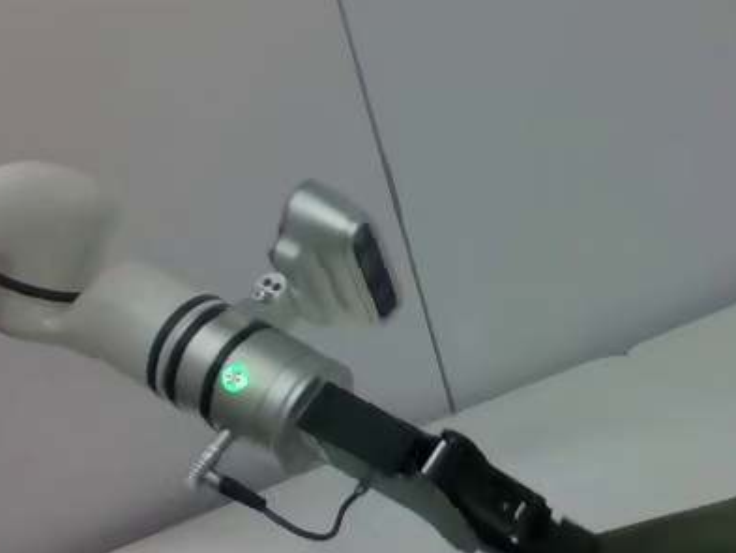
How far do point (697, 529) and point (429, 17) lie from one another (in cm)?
51.7

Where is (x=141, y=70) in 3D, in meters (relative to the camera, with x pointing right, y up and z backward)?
(-0.170, 0.155, -0.891)

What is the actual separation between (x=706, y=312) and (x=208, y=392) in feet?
2.12

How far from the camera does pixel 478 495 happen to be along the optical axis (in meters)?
0.53

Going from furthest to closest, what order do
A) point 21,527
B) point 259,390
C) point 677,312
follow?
point 677,312 → point 21,527 → point 259,390

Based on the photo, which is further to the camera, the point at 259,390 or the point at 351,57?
the point at 351,57

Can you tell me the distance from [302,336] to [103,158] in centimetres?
21.0

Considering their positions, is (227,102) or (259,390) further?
(227,102)

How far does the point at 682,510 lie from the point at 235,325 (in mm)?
274

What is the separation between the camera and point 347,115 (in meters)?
0.94

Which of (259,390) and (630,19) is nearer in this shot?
(259,390)

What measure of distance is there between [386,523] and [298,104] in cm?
35.0

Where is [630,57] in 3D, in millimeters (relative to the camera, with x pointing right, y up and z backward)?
(235, 197, -1013)

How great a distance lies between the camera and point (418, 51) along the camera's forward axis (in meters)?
0.95

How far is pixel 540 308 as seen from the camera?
1.02 metres

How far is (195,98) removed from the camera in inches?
35.61

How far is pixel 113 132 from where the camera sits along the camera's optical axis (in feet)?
2.92

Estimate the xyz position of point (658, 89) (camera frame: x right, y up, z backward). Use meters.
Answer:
(0.264, 0.171, -1.026)

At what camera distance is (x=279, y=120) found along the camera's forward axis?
92.6cm

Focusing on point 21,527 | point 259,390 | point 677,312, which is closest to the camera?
point 259,390

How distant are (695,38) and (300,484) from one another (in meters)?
0.54

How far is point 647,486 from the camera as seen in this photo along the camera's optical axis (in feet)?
2.34

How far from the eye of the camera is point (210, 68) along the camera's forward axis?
0.91 meters
